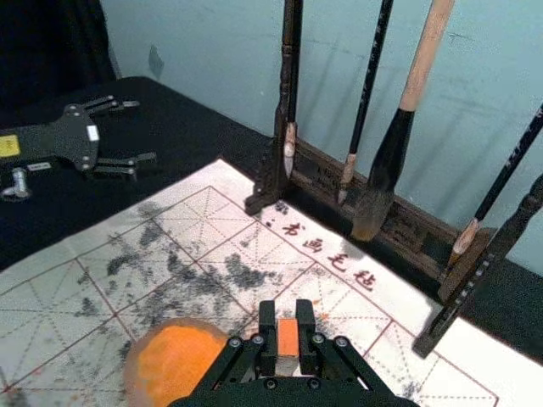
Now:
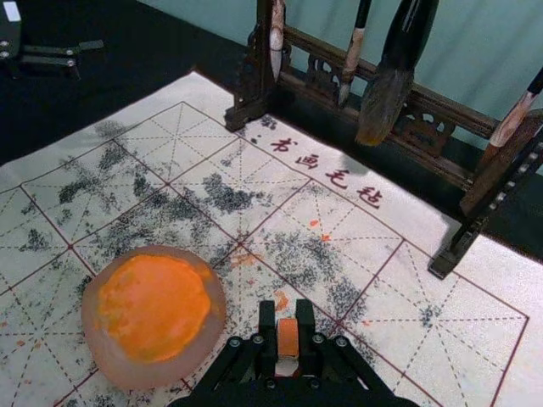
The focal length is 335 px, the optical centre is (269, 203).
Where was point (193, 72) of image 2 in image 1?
[219, 159]
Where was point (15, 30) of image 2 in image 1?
[94, 147]
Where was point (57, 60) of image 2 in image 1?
[121, 169]
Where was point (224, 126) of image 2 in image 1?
[244, 210]
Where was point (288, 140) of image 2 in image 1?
[298, 225]
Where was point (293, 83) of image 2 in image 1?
[302, 181]
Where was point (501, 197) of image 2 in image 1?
[464, 294]
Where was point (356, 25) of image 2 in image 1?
[350, 151]
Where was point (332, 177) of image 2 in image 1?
[333, 261]
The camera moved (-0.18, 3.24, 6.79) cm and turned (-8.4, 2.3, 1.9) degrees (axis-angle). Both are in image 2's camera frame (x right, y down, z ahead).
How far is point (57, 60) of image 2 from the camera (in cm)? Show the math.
In image 1: (121, 169)
Lens distortion: small
Without the rotation = (121, 169) rotated by (8.4, -2.3, -1.9) degrees = (99, 123)
Shift in y = 123 − 60 = 63 px
Pixels from centre = 123 − 203 = -80 px
Depth = (focal length × move down − pixels from centre × move ahead) ÷ shift = (335 × 3.24 − (-80) × 6.79) ÷ 63 = (1085.4 − (-543.2)) ÷ 63 = 1628.6 ÷ 63 = 25.9 cm
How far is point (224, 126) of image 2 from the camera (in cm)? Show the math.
In image 1: (244, 210)
Lens distortion: small
Without the rotation = (244, 210) rotated by (8.4, -2.3, -1.9) degrees = (230, 162)
Shift in y = 162 − 126 = 36 px
Pixels from centre = 162 − 203 = -41 px
Depth = (focal length × move down − pixels from centre × move ahead) ÷ shift = (335 × 3.24 − (-41) × 6.79) ÷ 36 = (1085.4 − (-278.39)) ÷ 36 = 1363.79 ÷ 36 = 37.9 cm
